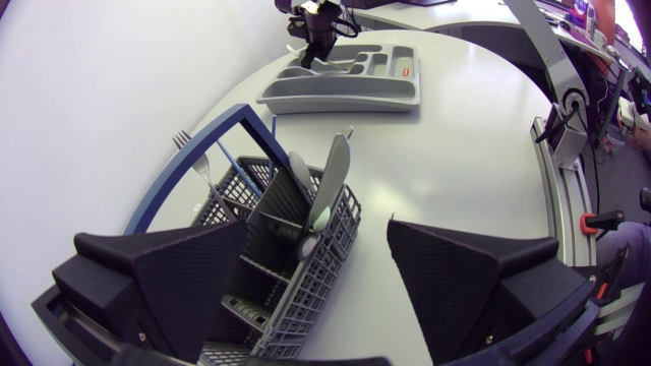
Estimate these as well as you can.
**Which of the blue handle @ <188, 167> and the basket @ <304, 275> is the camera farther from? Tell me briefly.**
The basket is the farther one.

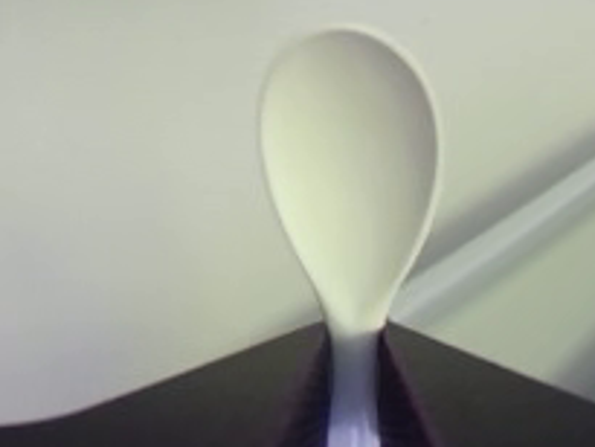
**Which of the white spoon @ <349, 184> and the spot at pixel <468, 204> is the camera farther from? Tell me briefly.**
The spot at pixel <468, 204> is the farther one.

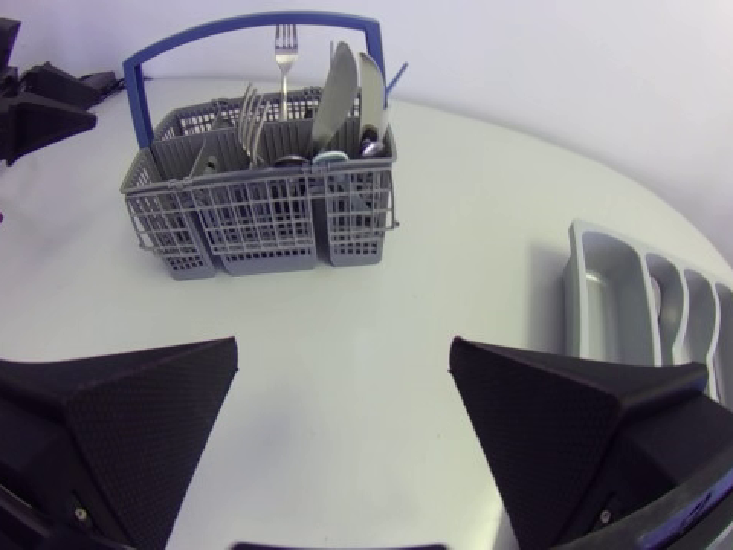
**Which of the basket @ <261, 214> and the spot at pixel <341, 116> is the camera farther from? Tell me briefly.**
The basket @ <261, 214> is the farther one.

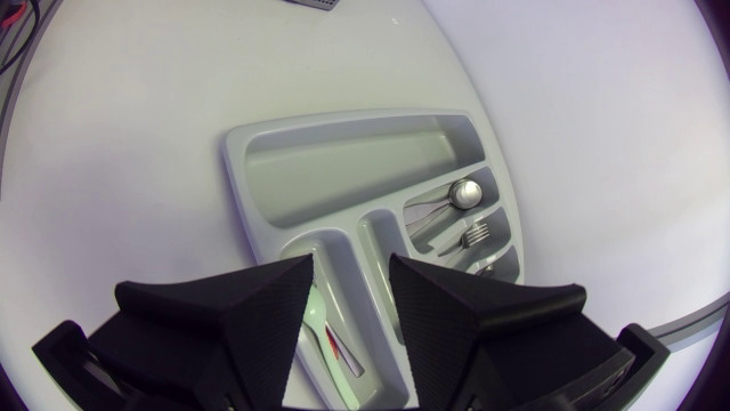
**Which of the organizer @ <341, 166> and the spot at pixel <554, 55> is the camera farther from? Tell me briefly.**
The spot at pixel <554, 55> is the farther one.

